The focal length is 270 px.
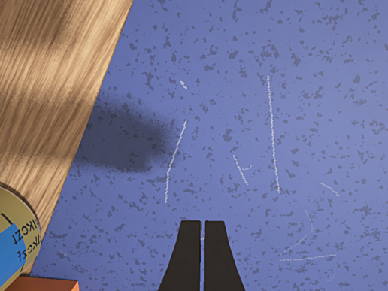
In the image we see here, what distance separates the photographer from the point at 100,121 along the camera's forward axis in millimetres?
157

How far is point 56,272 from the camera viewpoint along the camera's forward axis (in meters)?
0.190

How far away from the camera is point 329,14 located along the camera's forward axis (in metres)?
0.130

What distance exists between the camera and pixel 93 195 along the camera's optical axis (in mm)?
170

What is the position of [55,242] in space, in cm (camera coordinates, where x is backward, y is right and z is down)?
(-18.3, -9.2, 6.5)

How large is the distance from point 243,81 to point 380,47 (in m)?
0.068

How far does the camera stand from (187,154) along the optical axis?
157 millimetres

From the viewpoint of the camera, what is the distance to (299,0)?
0.130 meters

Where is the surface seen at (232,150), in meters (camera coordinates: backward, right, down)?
(-0.153, 0.022, 0.003)

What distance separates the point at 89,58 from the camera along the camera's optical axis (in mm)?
150

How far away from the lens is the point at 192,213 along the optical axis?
167mm

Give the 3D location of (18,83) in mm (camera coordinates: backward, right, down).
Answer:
(-158, -98, -35)

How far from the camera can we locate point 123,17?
0.468 feet

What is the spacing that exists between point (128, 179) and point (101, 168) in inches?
0.68

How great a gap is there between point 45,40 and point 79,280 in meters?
0.155
